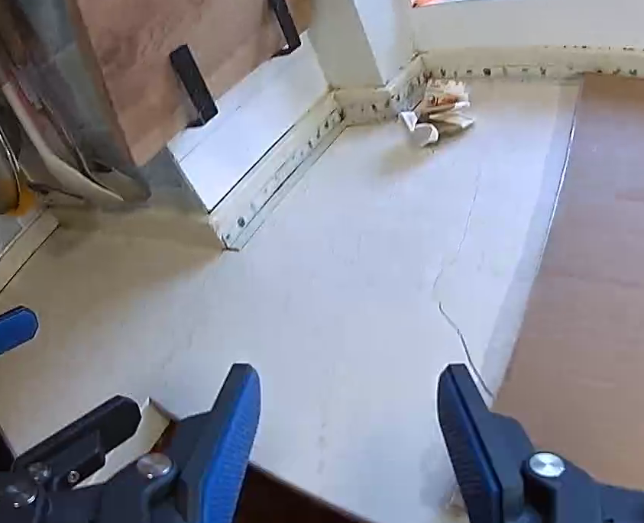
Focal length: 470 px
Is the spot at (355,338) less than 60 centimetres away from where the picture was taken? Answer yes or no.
Yes.
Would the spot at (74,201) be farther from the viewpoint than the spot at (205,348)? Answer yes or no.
Yes.
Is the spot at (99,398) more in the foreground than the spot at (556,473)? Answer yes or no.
No.
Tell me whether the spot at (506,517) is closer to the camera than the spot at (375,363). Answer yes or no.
Yes.
